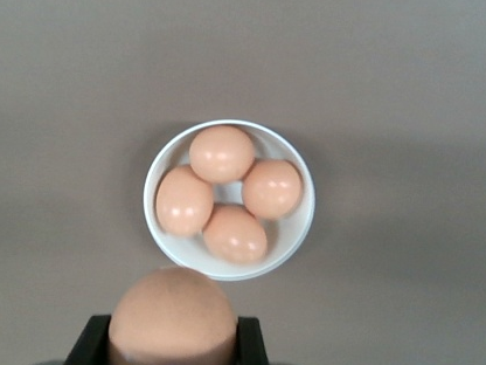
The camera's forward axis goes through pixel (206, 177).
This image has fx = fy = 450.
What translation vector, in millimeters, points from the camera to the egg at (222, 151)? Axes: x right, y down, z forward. (11, -17, 299)
